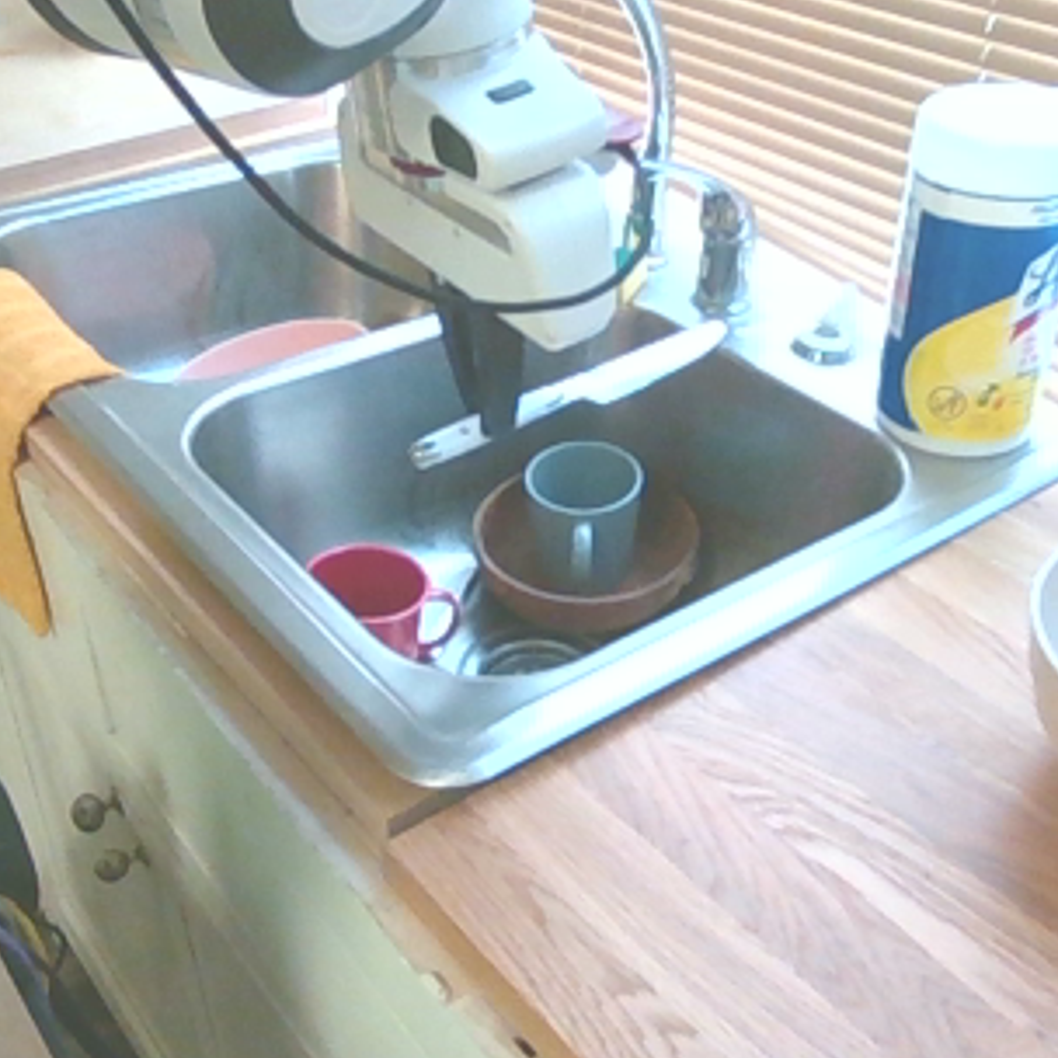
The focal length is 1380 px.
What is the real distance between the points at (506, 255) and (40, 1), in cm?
22.0
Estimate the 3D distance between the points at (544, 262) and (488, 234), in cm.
4.7
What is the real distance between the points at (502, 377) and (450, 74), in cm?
17.7
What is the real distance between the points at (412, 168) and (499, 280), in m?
0.065
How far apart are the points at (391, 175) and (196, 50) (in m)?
0.180
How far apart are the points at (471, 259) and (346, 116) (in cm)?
12.0
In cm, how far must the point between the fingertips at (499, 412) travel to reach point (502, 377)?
3.5
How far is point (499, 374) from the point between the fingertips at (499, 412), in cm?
3.9
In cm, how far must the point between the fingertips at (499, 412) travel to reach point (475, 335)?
5.9
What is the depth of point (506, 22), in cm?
58.9
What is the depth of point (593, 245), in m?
0.606
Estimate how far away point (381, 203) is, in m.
0.721
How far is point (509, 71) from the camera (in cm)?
59.7
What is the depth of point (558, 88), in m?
0.593
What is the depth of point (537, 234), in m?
0.590
